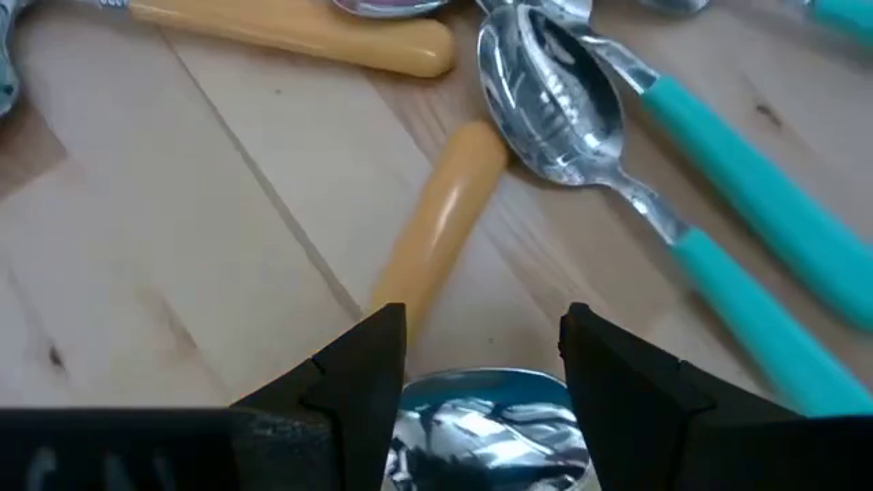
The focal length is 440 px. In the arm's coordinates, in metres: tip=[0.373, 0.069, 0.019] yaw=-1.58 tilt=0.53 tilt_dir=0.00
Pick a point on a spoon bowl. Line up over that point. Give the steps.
Spoon bowl: at (487, 418)
Going straight down, the gripper lands at: (475, 321)
Gap right in the picture ~ 0.001 m
Gap up in the picture ~ -0.023 m
Picture right, in the arm's axes = (cos(yaw), sin(yaw)) = (cos(-1.58), sin(-1.58)) = (-0.009, -1.000)
Picture up, in the arm's axes = (-sin(yaw), cos(yaw)) = (1.000, -0.009)
Move = gap right * picture right + gap up * picture up = 0.001 * (-0.009, -1.000) + (-0.023) * (1.000, -0.009) = (-0.023, -0.001) m
New position = tip + move = (0.373, 0.069) + (-0.023, -0.001) = (0.350, 0.068) m
Length of the move = sqrt((-0.023)**2 + (-0.001)**2) = 0.023 m
Lined up already (within 0.02 m)? 0.023 >= 0.02, so no
